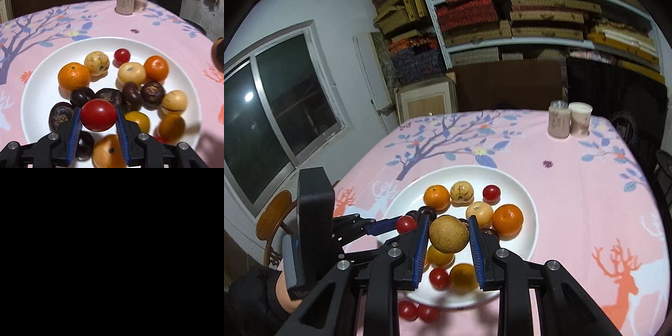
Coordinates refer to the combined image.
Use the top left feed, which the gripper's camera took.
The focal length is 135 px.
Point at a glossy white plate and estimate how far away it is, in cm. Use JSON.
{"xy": [38, 87], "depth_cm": 18.8}
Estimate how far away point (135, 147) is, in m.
0.071
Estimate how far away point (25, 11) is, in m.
1.002
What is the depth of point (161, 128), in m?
0.140
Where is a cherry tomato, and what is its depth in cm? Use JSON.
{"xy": [98, 114], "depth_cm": 10.3}
